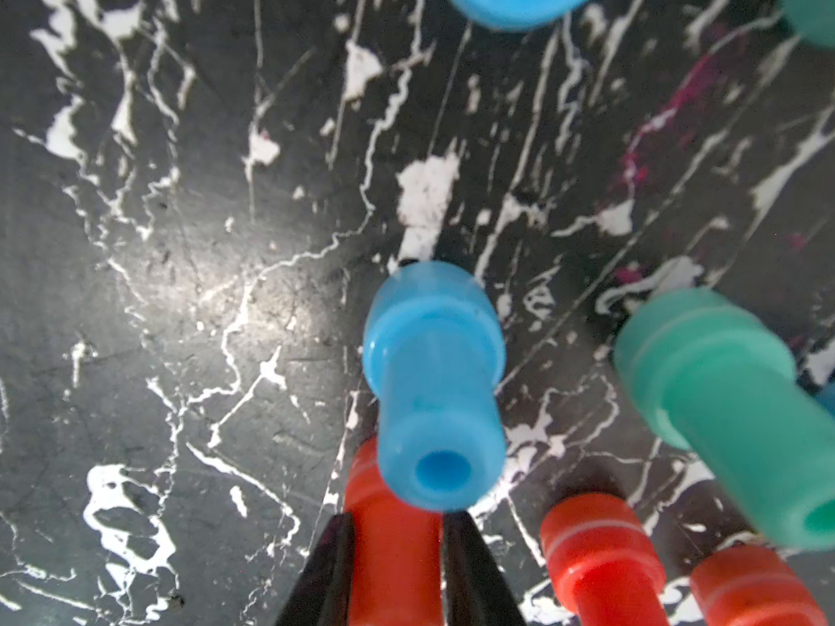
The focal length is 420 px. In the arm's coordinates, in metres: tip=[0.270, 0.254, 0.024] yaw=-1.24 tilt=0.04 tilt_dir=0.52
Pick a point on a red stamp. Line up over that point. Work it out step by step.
Red stamp: pixel (391, 584)
Where the gripper would land: (405, 533)
Error right in the picture: about -0.002 m
Error up in the picture: about 0.008 m (measured in the arm's xy plane; from this camera angle, the point appears below the landing spot)
Picture right, in the arm's axes = (cos(yaw), sin(yaw)) = (cos(-1.24), sin(-1.24)) = (0.325, -0.946)
Picture up, in the arm's axes = (-sin(yaw), cos(yaw)) = (0.946, 0.325)
Move = error right * picture right + error up * picture up = -0.002 * (0.325, -0.946) + 0.008 * (0.946, 0.325) = (0.007, 0.004) m
Target = tip + move = (0.270, 0.254) + (0.007, 0.004) = (0.277, 0.258) m
Length of the move = sqrt(0.007^2 + 0.004^2) = 0.008 m
Lined up to begin with (within 0.02 m)? 0.008 < 0.02, so yes
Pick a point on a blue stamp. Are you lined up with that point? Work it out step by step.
Blue stamp: pixel (435, 380)
Where the gripper would land: (405, 533)
Error right in the picture: about 0.005 m
Error up in the picture: about 0.050 m
Picture right, in the arm's axes = (cos(yaw), sin(yaw)) = (cos(-1.24), sin(-1.24)) = (0.325, -0.946)
Picture up, in the arm's axes = (-sin(yaw), cos(yaw)) = (0.946, 0.325)
Move = error right * picture right + error up * picture up = 0.005 * (0.325, -0.946) + 0.050 * (0.946, 0.325) = (0.049, 0.012) m
Target = tip + move = (0.270, 0.254) + (0.049, 0.012) = (0.319, 0.266) m
Length of the move = sqrt(0.049^2 + 0.012^2) = 0.050 m
Lined up (within 0.02 m)? 0.050 >= 0.02, so no
